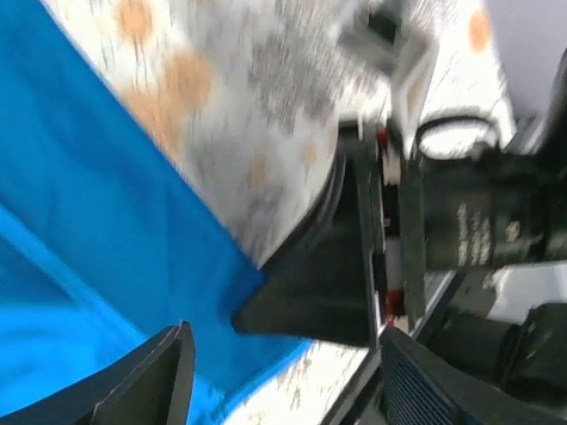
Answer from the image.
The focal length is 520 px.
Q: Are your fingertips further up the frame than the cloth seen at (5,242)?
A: no
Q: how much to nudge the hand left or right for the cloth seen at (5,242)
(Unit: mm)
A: left 117 mm
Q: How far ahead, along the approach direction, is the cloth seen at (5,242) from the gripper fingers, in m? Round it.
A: approx. 0.06 m
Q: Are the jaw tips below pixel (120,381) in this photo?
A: no
